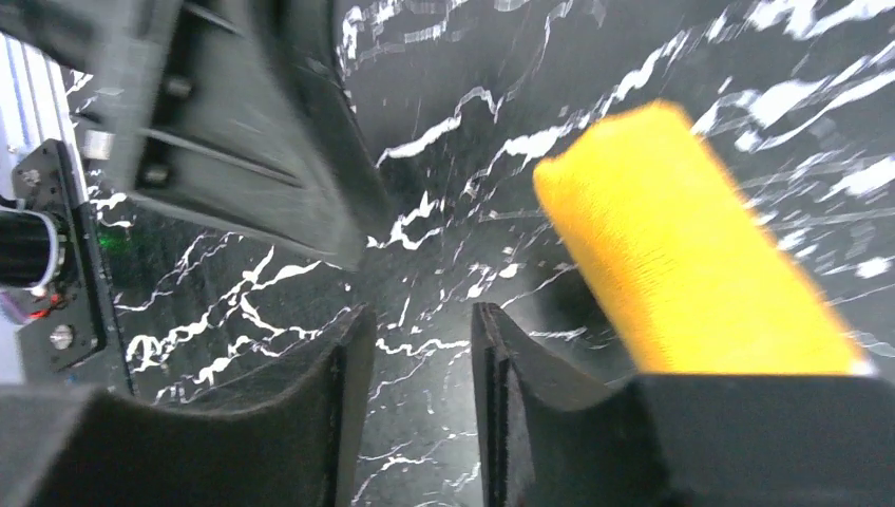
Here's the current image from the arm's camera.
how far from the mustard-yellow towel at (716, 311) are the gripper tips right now 9.2 cm
